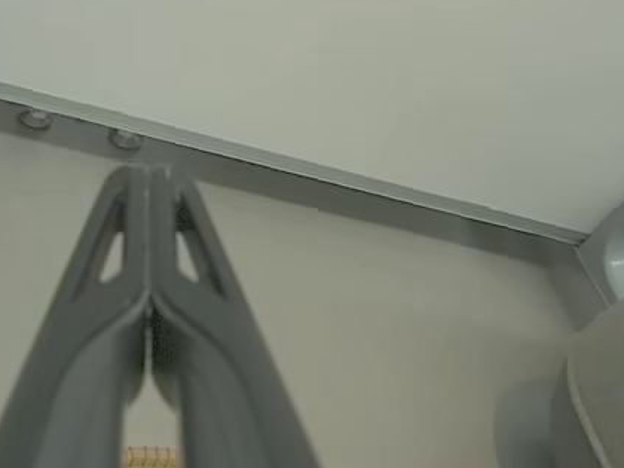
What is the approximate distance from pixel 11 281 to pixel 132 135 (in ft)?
0.81

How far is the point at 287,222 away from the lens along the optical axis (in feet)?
2.76

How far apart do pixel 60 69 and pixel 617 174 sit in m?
0.62

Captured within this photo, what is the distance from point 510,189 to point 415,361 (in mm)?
232

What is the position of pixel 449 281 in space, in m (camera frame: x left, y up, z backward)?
(-0.153, -0.051, -0.902)

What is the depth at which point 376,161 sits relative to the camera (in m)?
0.81

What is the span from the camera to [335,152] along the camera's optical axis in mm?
795

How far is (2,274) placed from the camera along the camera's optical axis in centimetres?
61.2

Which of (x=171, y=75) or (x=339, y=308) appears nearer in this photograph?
(x=171, y=75)

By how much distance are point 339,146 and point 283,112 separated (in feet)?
0.27

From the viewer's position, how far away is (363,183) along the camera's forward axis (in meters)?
0.83

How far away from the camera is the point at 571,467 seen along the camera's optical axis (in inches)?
26.65

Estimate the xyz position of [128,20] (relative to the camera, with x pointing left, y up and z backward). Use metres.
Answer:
(0.162, 0.195, -0.627)

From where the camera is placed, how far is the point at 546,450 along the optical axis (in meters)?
0.79

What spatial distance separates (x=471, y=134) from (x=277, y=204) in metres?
0.22

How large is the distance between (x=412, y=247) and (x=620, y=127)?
25.0cm

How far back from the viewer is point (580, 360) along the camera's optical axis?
68.8 centimetres

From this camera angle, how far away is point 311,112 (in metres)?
0.75

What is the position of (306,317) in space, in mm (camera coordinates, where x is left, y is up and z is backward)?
(6, -82, -759)
